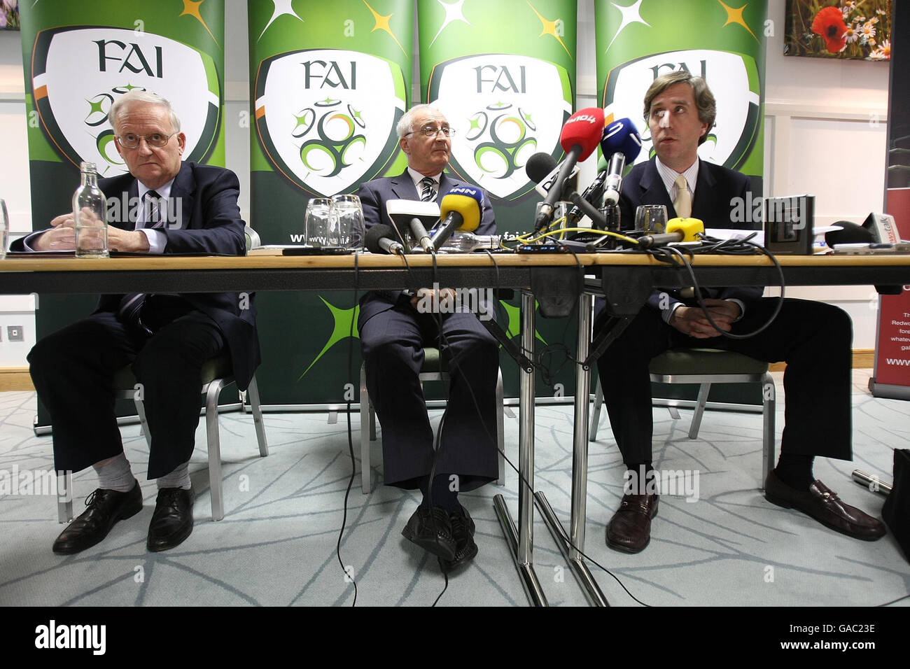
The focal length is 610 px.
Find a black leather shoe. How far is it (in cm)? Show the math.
Location: (824, 508)
Opposite edges: (764, 483), (885, 533)
Apparent size = √((885 - 764)² + (533 - 483)²) = 131 px
True size ≈ 31.8 cm
Depth = focal length · true size / apparent size = 610 · 31.8 / 131 = 148.1 cm
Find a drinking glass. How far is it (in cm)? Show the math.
Location: (348, 221)
Opposite edges: (344, 194), (353, 248)
Apparent size = √((353 - 344)² + (248 - 194)²) = 55 px
True size ≈ 12.0 cm
Depth = focal length · true size / apparent size = 610 · 12.0 / 55 = 133.1 cm
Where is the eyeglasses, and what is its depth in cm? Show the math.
Location: (148, 138)
Opposite edges: (117, 140), (176, 134)
Apparent size = √((176 - 117)² + (140 - 134)²) = 59 px
True size ≈ 15.1 cm
Depth = focal length · true size / apparent size = 610 · 15.1 / 59 = 156.1 cm
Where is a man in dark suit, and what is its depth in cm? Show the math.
Location: (736, 315)
Opposite edges: (656, 82), (769, 501)
Apparent size = √((769 - 656)² + (501 - 82)²) = 434 px
True size ≈ 109.1 cm
Depth = focal length · true size / apparent size = 610 · 109.1 / 434 = 153.3 cm
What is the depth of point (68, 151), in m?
2.15
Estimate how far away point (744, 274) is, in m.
1.10
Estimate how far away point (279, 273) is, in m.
1.04
